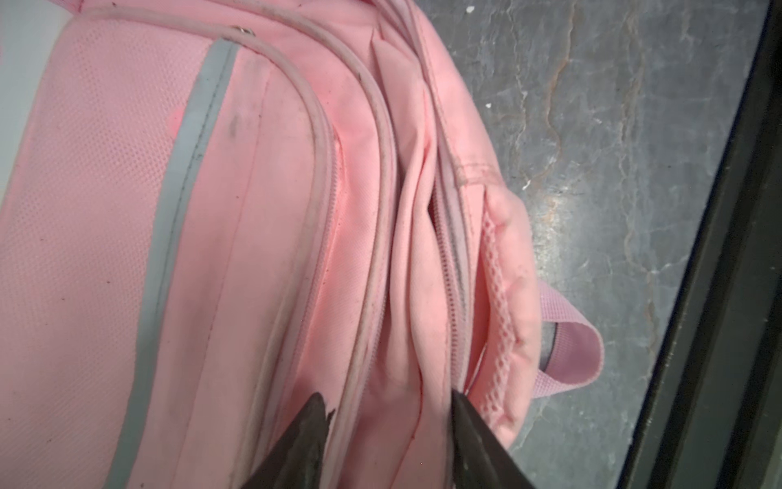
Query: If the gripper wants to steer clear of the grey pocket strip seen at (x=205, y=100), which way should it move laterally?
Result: right
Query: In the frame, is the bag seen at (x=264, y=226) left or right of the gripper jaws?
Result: left
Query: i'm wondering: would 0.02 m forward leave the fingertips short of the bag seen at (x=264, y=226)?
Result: Yes
